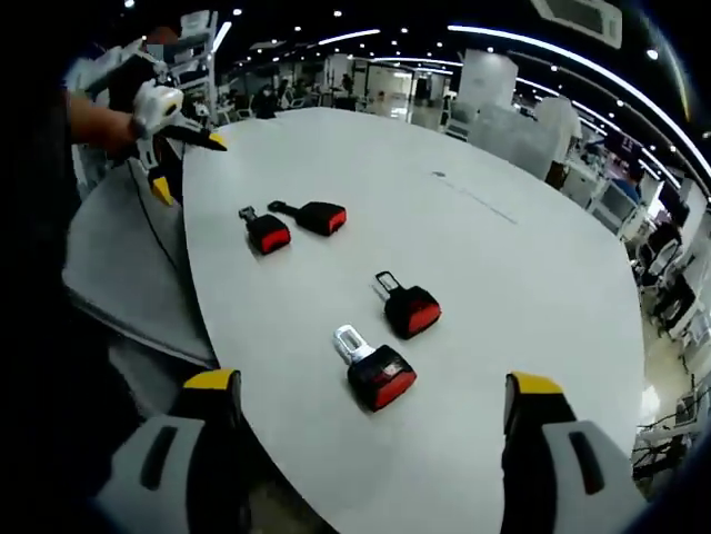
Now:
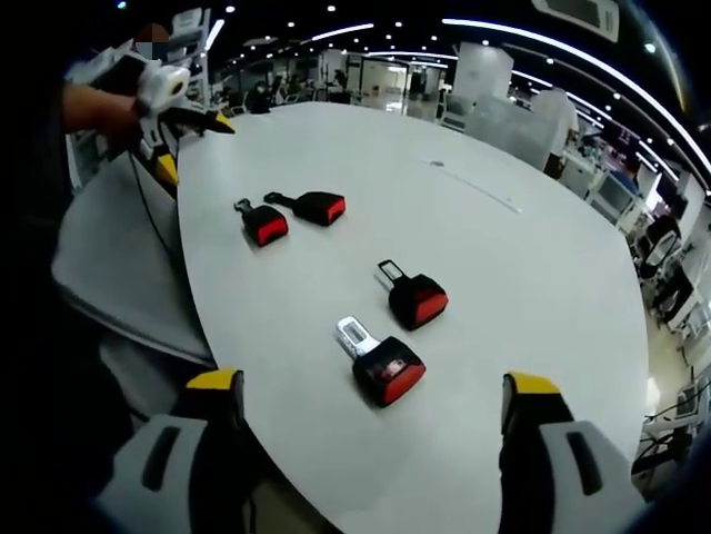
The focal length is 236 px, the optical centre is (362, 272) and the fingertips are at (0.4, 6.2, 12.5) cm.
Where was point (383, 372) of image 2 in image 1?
[375, 378]
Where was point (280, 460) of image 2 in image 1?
[277, 458]
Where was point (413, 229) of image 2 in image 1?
[412, 240]
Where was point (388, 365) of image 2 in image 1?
[381, 371]
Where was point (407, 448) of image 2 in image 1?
[397, 451]
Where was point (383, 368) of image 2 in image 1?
[376, 374]
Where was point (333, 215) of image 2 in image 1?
[334, 225]
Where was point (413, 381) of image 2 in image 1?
[404, 387]
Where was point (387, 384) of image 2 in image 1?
[378, 389]
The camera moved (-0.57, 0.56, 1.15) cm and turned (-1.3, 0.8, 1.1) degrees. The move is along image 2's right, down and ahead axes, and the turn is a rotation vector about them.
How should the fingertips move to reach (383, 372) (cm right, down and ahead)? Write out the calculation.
Match in image 1: (375, 378)
Lens distortion: small
Corrected for the turn = (375, 378) rotated by (1.3, -0.8, -1.1) degrees = (374, 371)
Shift in x = 374 - 383 = -9 px, too small to triangulate
Depth ≈ 17.3 cm
Right of the camera ≈ 1.6 cm
Down from the camera ≈ 7.8 cm
From the fingertips = (right, down, depth) - fingertips = (1.6, 7.8, 17.3) - (0.4, 6.2, 12.5) = (1.2, 1.6, 4.8) cm
Between the fingers? no
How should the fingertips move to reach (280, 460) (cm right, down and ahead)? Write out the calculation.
Match in image 1: (277, 458)
Lens distortion: too large to triangulate
Depth ≈ 13.8 cm
Right of the camera ≈ -6.7 cm
Down from the camera ≈ 15.3 cm
From the fingertips = (right, down, depth) - fingertips = (-6.7, 15.3, 13.8) - (0.4, 6.2, 12.5) = (-7.1, 9.1, 1.3) cm
Between the fingers? no
